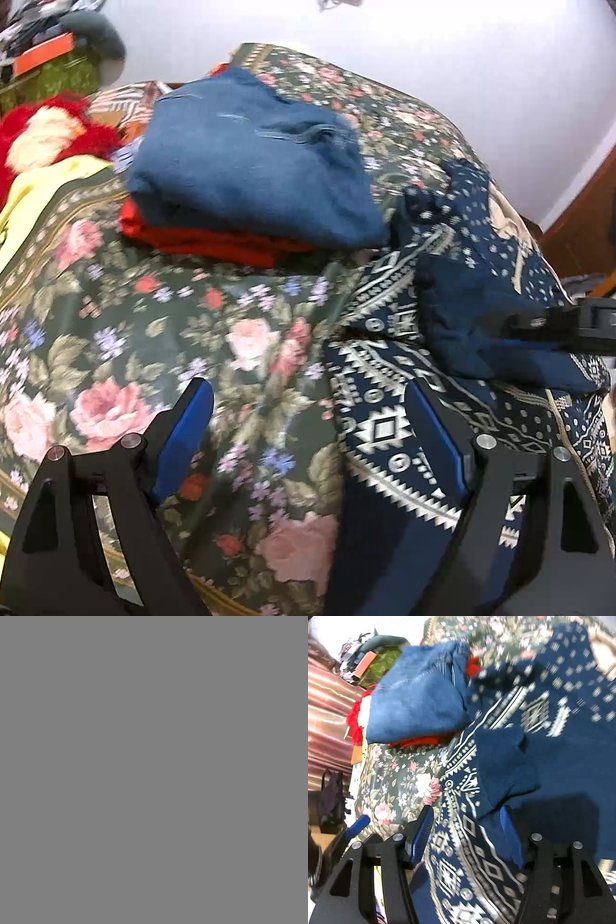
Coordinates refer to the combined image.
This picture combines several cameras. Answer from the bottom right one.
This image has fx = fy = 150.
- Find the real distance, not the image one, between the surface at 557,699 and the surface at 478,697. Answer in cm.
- 11.0 cm
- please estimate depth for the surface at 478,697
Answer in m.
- 0.193 m
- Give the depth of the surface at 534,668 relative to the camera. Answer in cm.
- 14.2 cm
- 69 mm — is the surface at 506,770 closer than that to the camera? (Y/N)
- N
